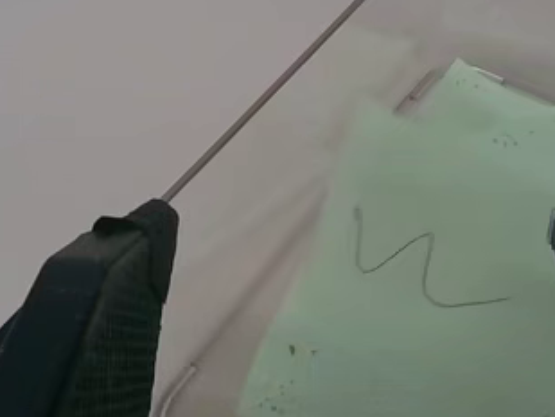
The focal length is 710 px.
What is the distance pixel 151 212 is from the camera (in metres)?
0.103

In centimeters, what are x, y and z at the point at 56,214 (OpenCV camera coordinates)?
(-6.4, 0.2, 20.7)

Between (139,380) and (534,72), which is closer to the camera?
(139,380)

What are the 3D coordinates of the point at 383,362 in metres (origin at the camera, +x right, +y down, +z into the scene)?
(0.025, 0.036, 0.168)

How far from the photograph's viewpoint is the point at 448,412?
0.159 metres

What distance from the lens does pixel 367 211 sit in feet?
0.636

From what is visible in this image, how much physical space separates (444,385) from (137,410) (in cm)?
9.6

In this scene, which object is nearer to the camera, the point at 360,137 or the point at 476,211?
the point at 476,211

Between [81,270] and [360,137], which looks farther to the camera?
[360,137]

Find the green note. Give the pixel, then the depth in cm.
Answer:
(449, 311), 17.3 cm

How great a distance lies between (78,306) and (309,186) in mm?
135

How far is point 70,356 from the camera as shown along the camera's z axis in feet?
0.215

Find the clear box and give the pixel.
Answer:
(270,103)

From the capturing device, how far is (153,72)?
0.775 feet

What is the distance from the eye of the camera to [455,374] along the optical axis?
0.164 m

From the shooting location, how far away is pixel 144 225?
0.095 meters

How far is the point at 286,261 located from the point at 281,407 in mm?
39

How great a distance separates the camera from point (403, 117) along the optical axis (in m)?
0.213
